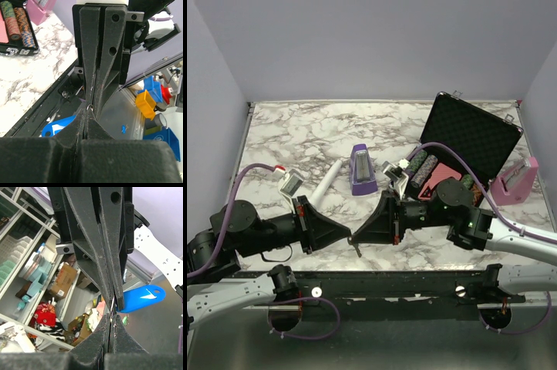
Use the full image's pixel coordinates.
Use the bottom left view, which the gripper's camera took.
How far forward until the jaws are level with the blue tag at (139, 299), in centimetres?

1.1 cm

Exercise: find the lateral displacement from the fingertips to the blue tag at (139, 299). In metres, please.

0.021 m to the right

